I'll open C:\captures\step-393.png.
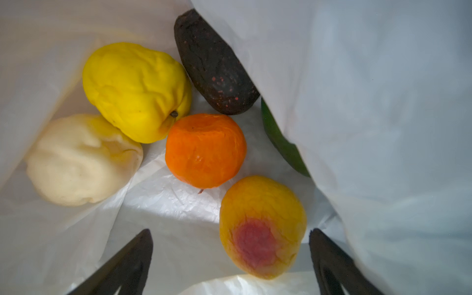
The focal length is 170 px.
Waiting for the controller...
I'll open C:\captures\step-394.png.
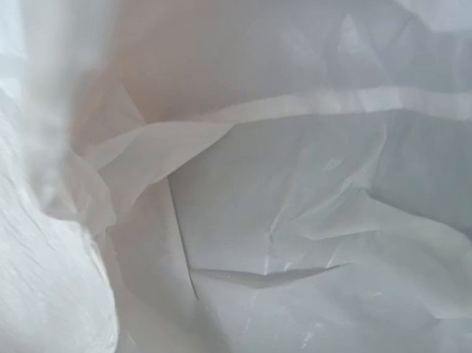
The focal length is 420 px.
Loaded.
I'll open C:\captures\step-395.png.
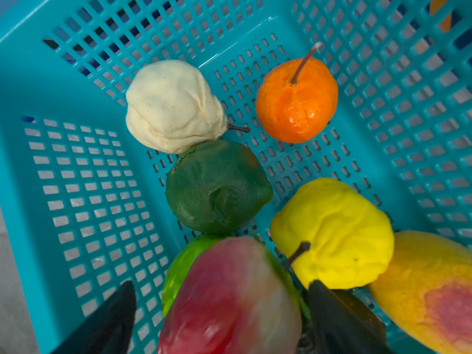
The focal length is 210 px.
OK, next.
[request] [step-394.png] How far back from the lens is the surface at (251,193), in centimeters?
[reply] approx. 31.4 cm
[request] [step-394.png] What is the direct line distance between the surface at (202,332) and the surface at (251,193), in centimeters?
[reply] approx. 10.2 cm
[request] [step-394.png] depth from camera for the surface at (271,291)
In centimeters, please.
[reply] approx. 28.1 cm
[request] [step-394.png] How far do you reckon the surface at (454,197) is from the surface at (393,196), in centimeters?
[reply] approx. 3.2 cm
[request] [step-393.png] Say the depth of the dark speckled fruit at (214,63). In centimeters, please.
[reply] approx. 11.3 cm
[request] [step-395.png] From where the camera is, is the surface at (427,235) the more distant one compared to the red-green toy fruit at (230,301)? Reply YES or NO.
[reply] YES
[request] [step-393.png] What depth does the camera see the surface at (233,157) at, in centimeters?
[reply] approx. 11.8 cm
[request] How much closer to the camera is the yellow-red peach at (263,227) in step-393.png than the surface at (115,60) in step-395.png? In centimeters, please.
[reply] 6.9 cm
